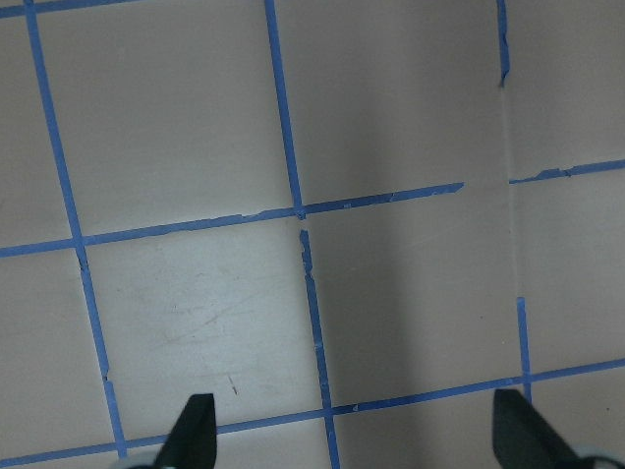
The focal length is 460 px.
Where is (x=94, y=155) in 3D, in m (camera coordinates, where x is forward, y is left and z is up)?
(0.483, 0.227, 0.082)

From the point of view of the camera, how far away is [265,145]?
49.0cm

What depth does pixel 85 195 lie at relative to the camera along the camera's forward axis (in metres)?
0.490

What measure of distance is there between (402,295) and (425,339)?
2.43 inches

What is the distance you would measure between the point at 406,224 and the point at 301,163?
0.443 ft

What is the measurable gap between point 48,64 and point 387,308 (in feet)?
1.442

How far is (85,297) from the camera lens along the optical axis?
1.670 ft

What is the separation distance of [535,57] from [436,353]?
1.138 ft

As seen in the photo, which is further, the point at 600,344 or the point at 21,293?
the point at 600,344

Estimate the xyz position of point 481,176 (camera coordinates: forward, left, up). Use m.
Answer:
(0.507, -0.187, 0.064)

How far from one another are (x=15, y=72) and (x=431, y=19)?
427 mm

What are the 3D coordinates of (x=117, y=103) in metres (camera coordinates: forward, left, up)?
(0.474, 0.200, 0.134)

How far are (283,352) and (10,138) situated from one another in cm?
36.8

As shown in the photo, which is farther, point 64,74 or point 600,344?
point 600,344

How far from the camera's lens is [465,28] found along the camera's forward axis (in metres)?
0.478

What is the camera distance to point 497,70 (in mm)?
487

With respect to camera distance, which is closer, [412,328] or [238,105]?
[238,105]

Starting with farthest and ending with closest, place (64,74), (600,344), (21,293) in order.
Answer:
(600,344), (21,293), (64,74)

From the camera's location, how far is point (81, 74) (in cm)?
46.7

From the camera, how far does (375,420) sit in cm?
55.2

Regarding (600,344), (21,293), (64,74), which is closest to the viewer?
(64,74)

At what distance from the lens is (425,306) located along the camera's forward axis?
20.89 inches

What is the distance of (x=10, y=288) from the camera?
1.650ft
